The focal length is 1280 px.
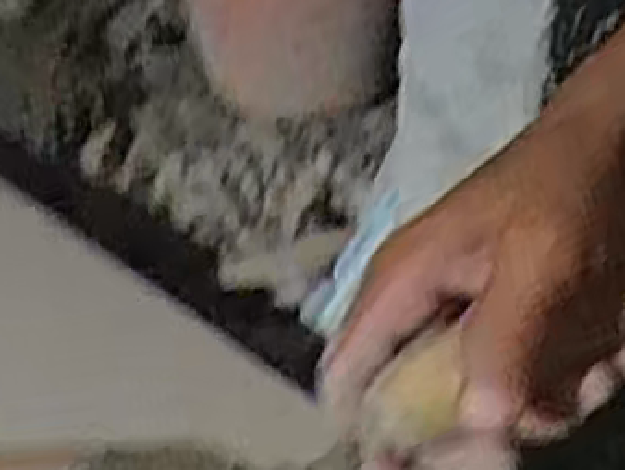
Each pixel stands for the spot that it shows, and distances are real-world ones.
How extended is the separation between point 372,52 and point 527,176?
0.628m

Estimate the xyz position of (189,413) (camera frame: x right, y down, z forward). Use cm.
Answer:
(-7.7, 11.2, 79.5)

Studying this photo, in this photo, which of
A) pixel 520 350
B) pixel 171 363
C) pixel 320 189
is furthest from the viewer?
pixel 320 189

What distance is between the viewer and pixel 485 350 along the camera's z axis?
0.394 metres

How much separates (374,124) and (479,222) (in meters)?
0.504

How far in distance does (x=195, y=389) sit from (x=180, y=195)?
0.617 ft

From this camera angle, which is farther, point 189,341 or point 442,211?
point 189,341

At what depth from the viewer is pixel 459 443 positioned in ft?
1.355

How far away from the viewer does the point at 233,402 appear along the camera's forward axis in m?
0.793

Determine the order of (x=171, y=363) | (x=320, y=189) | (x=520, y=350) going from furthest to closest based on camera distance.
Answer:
(x=320, y=189)
(x=171, y=363)
(x=520, y=350)

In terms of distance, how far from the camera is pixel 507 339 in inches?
15.42

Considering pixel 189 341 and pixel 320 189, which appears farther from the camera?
pixel 320 189

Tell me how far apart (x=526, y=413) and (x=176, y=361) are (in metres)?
0.399

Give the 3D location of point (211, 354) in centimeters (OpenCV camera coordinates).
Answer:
(-6.2, 7.3, 77.9)

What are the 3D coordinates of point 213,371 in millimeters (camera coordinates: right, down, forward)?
(-61, 84, 786)

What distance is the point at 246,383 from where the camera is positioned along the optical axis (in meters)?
0.807

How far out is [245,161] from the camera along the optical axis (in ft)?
2.991

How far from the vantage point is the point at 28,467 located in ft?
2.210

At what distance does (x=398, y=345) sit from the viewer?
0.414m

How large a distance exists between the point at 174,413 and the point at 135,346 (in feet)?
0.222

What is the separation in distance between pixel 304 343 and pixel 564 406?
411 mm

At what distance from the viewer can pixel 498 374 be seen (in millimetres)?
389

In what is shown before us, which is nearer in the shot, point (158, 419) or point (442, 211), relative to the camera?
point (442, 211)
